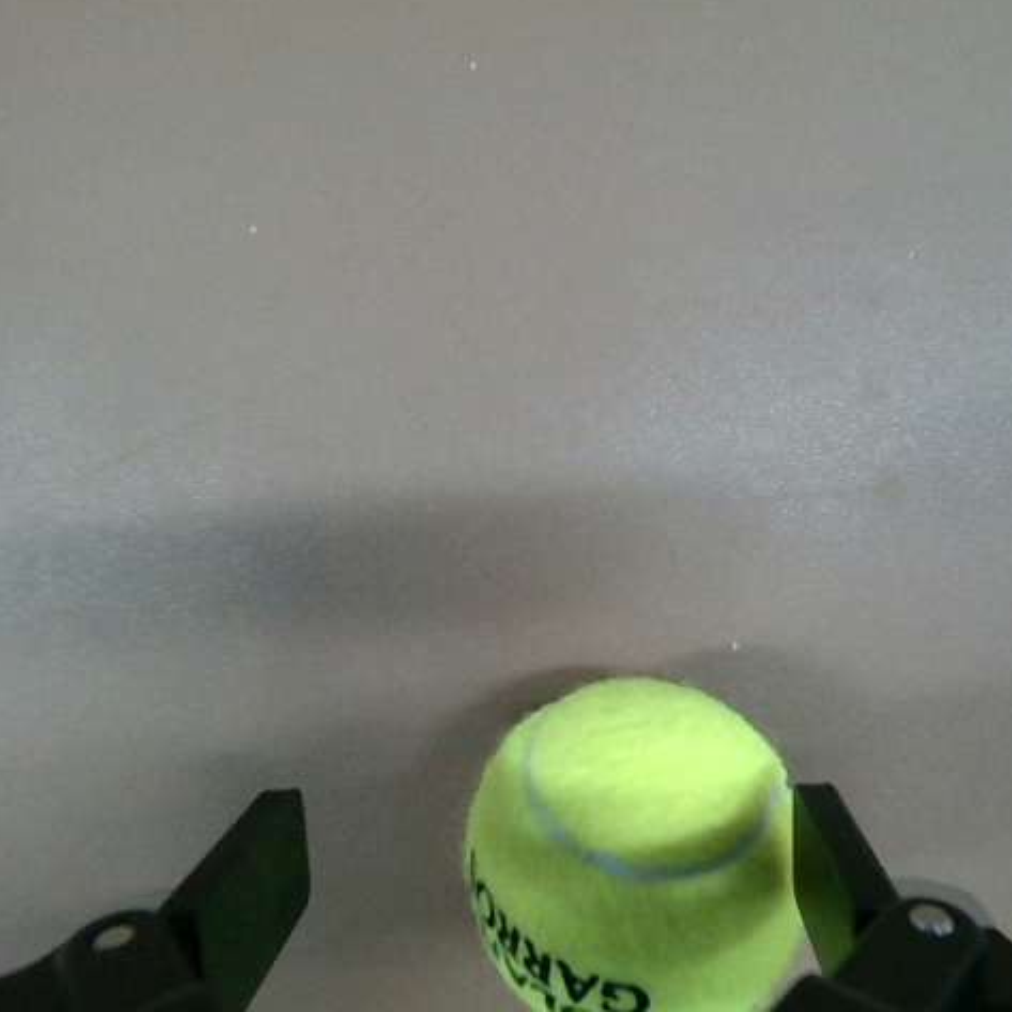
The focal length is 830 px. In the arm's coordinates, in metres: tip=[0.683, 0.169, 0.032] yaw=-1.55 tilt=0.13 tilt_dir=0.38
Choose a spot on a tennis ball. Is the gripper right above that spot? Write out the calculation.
Tennis ball: pixel (630, 820)
Going straight down, the gripper lands at: (549, 803)
Gap right in the image ≈ 0.016 m
Gap up in the image ≈ 0.003 m
Image right, in the arm's axes = (cos(yaw), sin(yaw)) = (cos(-1.55), sin(-1.55)) = (0.021, -1.000)
Image up, in the arm's axes = (-sin(yaw), cos(yaw)) = (1.000, 0.021)
Move = gap right × image right + gap up × image up = 0.016 × (0.021, -1.000) + 0.003 × (1.000, 0.021) = (0.003, -0.016) m
New position = tip + move = (0.683, 0.169) + (0.003, -0.016) = (0.686, 0.153) m
Distance to move = √(0.003² + (-0.016)²) = 0.016 m
Lined up (within 0.02 m)? 0.016 < 0.02, so yes
